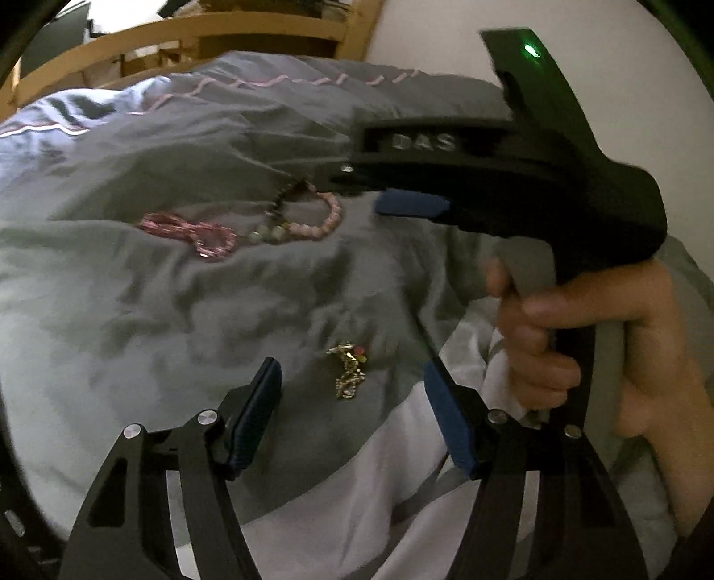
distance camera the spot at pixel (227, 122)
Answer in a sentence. The spot at pixel (227, 122) sits about 22.1cm away.
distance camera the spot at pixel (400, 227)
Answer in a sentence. The spot at pixel (400, 227) sits about 20.6cm away.
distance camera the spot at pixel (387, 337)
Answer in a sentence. The spot at pixel (387, 337) sits about 15.6cm away.
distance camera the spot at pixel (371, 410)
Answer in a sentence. The spot at pixel (371, 410) sits about 13.0cm away.
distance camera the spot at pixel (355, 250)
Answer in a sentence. The spot at pixel (355, 250) sits about 18.1cm away.
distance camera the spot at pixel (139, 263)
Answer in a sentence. The spot at pixel (139, 263) sits about 13.1cm away.
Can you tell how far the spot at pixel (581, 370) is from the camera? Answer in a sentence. I'd estimate 8.5cm.
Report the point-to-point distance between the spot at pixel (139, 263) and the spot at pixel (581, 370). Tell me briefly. Looks like 24.0cm.
